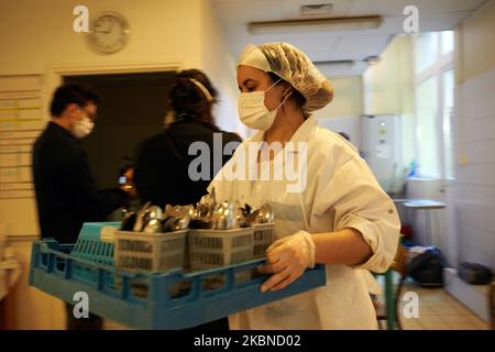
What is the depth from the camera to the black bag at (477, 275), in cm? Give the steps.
Edge pixels: (456, 271), (493, 276)
Real size parallel to the image plane: about 28.3 cm
Size in pixels = sqrt((493 - 456)^2 + (276 - 271)^2) = 37 px
Focal length: about 370 px
Depth = focal length * real size / size in pixels = 370 * 28.3 / 37 = 283.0 cm
